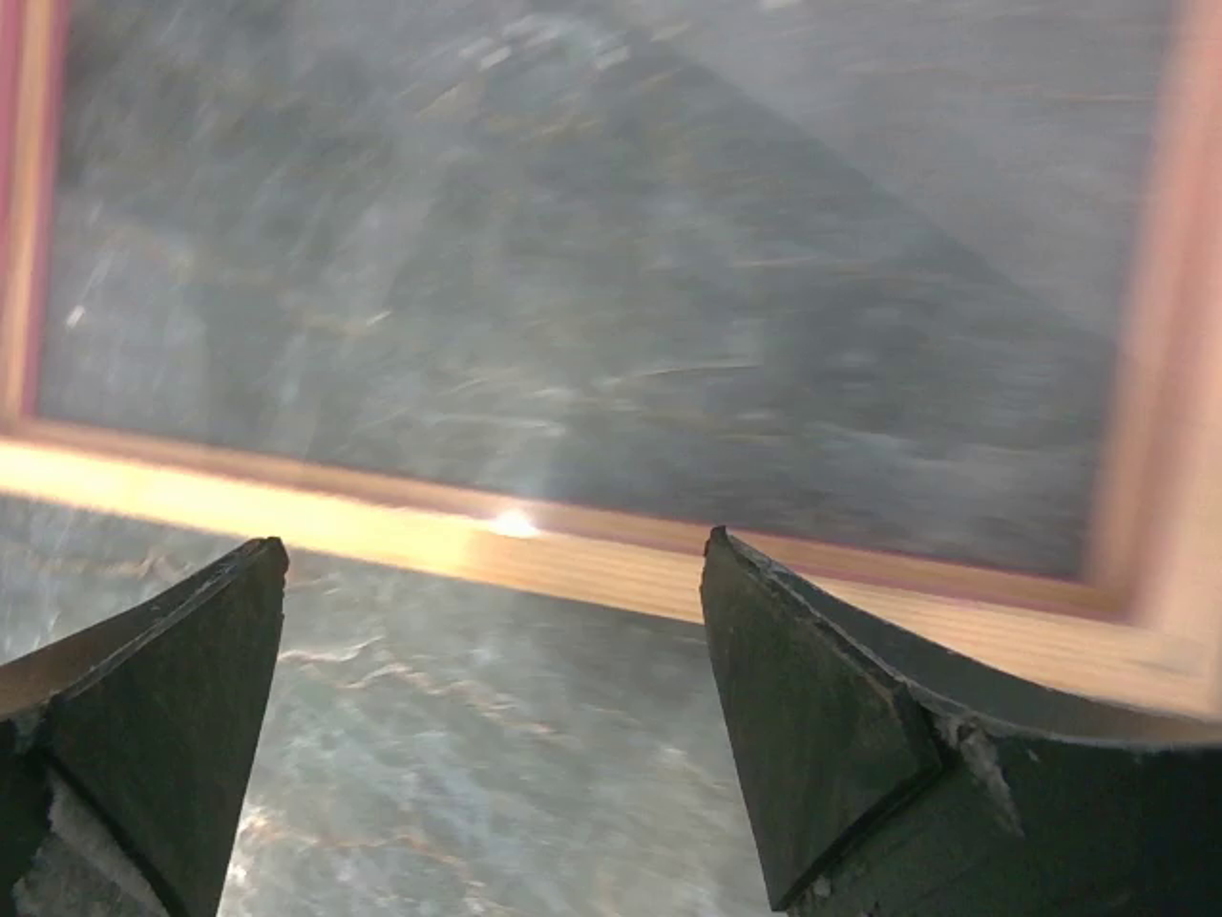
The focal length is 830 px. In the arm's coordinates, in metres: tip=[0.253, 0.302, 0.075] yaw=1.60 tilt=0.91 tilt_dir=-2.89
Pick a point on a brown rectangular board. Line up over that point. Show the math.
Brown rectangular board: pixel (1131, 635)
Spot straight below the gripper: (568, 524)
Error right in the image ≈ 0.126 m
Error up in the image ≈ -0.023 m
Image right, in the arm's axes = (cos(yaw), sin(yaw)) = (cos(1.60), sin(1.60)) = (-0.029, 1.000)
Image up, in the arm's axes = (-sin(yaw), cos(yaw)) = (-1.000, -0.029)
Move = error right · image right + error up · image up = 0.126 · (-0.029, 1.000) + (-0.023) · (-1.000, -0.029) = (0.019, 0.127) m
Target = tip + move = (0.253, 0.302) + (0.019, 0.127) = (0.272, 0.429) m
Length of the move = √(0.019² + 0.127²) = 0.128 m
Lined up before the move (within 0.02 m)? 0.128 ≥ 0.02, so no
